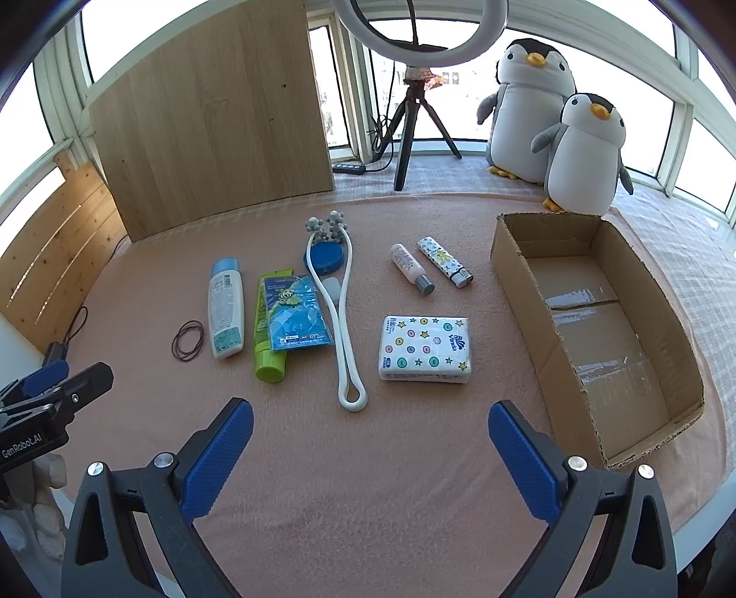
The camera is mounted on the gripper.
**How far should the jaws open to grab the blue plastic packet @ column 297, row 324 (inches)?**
approximately 2.1 inches

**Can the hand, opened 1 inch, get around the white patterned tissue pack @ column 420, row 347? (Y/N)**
N

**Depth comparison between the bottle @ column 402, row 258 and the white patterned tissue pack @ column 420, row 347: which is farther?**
the bottle

